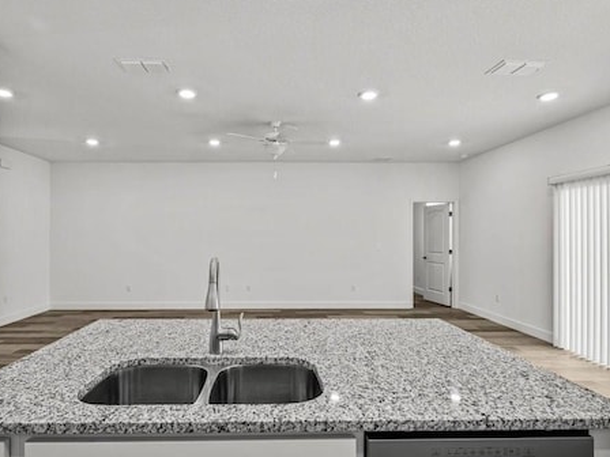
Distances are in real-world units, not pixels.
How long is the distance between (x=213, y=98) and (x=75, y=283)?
16.4 feet

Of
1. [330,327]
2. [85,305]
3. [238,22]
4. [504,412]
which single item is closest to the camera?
[504,412]

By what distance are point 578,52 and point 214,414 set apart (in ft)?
11.9

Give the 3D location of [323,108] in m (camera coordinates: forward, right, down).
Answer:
(4.70, 0.17, -1.24)

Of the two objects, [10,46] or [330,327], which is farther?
[10,46]

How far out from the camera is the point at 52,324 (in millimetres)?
6242

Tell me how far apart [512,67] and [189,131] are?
360 centimetres

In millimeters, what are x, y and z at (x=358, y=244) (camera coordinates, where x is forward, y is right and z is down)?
(8056, 922, 281)

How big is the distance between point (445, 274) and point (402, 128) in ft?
12.5

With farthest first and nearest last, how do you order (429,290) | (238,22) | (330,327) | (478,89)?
(429,290), (478,89), (238,22), (330,327)

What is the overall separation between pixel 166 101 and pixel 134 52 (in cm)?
118

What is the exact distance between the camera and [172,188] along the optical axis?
770 cm

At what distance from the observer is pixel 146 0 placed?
2.47m

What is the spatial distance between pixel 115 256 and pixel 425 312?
5.43 metres

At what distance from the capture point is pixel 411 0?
8.57 ft

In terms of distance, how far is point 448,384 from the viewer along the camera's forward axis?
1.32 meters

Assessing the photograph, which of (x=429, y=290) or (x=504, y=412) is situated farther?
(x=429, y=290)

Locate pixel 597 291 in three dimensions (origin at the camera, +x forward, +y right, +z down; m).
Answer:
(5.00, 3.02, 0.67)

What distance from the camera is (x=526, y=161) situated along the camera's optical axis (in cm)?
626

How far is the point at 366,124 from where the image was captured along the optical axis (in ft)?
17.8

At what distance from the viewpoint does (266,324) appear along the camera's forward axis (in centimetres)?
221

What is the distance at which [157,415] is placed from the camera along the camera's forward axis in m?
1.03

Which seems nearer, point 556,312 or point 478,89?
point 478,89
